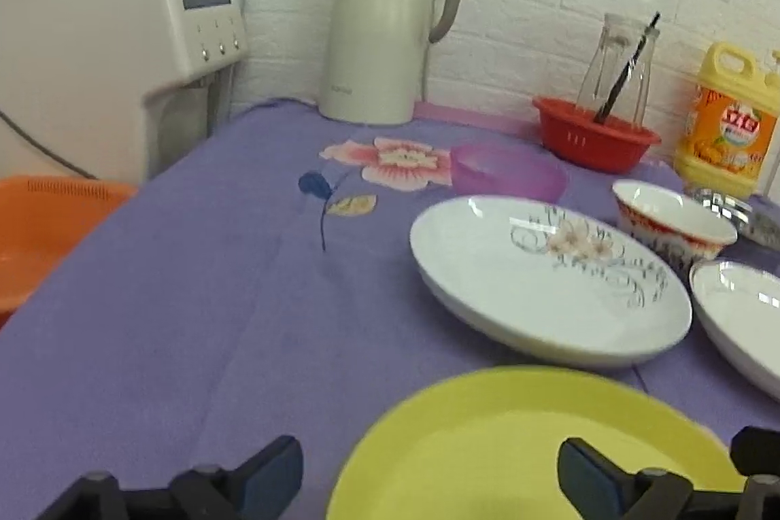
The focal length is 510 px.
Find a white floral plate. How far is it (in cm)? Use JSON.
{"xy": [552, 283], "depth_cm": 33.4}
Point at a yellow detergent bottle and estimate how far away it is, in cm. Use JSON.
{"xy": [737, 105], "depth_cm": 61.3}
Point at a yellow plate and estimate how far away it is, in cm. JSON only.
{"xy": [447, 494], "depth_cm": 18.2}
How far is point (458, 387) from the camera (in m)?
0.210
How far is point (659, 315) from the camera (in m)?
0.299
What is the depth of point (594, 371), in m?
0.264
